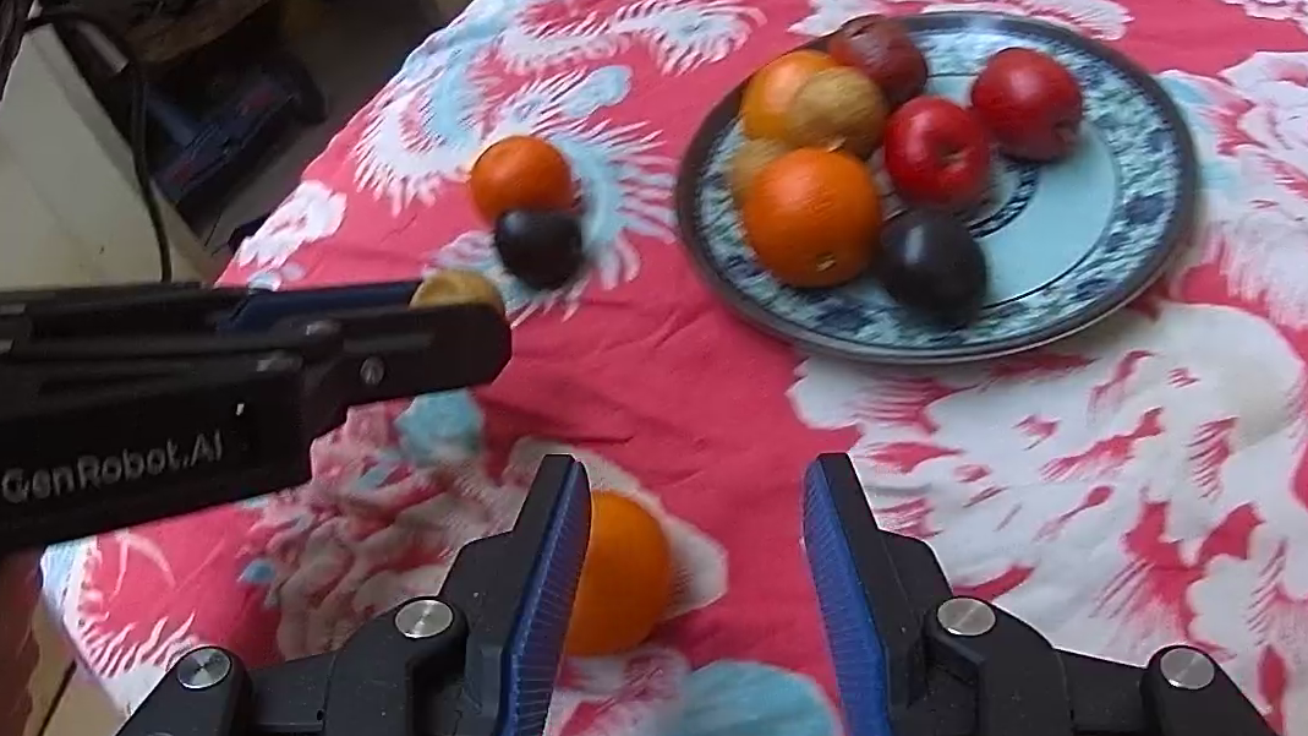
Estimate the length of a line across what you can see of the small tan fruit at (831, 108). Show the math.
Physical size ~ 2.5 cm
Opposite edges: (791, 102), (886, 117)
Apparent size = sqrt((886 - 791)**2 + (117 - 102)**2) = 96 px
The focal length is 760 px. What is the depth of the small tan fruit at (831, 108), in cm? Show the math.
Distance = focal length * physical size / apparent size = 760 * 2.5 / 96 = 19.8 cm
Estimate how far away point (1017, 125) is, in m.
0.19
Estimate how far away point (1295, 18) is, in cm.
21.7
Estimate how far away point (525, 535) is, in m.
0.09
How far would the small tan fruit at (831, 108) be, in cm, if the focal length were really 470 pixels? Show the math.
Distance = focal length * physical size / apparent size = 470 * 2.5 / 96 = 12.2 cm
